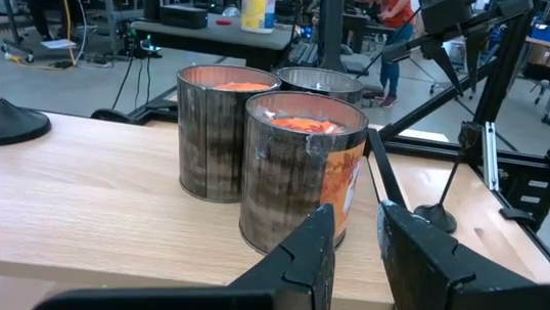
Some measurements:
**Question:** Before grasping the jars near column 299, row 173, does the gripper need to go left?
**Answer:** yes

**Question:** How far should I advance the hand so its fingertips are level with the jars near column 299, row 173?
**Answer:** 6.7 cm

